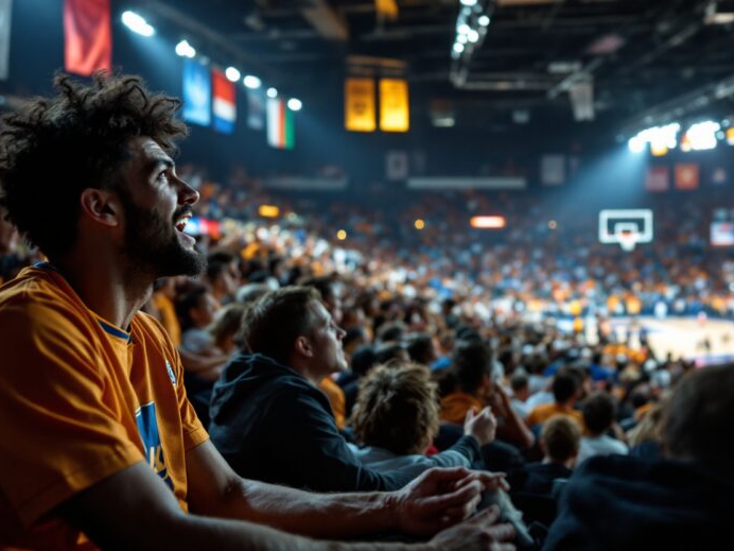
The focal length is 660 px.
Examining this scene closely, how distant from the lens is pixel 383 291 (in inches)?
579

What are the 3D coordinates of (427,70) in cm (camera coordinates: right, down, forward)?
(203, -682, 2205)

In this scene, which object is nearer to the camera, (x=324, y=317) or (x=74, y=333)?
(x=74, y=333)

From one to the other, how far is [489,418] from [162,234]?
1512mm

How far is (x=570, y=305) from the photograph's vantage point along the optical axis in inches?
908

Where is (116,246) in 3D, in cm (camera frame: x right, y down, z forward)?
(-56, -6, 146)

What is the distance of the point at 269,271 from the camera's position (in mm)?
9136

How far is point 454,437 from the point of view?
3320 mm

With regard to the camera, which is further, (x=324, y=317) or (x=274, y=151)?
(x=274, y=151)

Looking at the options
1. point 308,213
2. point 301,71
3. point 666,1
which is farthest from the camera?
point 308,213

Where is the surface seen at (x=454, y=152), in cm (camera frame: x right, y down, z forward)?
(379, -533, 2869)

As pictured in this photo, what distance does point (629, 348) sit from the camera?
1728cm

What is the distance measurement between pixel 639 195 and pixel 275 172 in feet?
53.3

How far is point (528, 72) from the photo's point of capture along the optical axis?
2040 cm

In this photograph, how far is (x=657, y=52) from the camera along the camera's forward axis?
53.8 ft

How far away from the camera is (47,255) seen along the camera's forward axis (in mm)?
1453

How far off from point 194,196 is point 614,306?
2418 cm

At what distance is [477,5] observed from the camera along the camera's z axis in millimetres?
12089

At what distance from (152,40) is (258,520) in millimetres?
15651

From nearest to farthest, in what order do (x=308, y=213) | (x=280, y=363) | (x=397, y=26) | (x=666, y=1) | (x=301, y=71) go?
(x=280, y=363)
(x=666, y=1)
(x=397, y=26)
(x=301, y=71)
(x=308, y=213)

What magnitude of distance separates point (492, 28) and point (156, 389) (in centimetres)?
1579

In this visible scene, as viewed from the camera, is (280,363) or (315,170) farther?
(315,170)

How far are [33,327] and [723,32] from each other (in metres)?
18.8
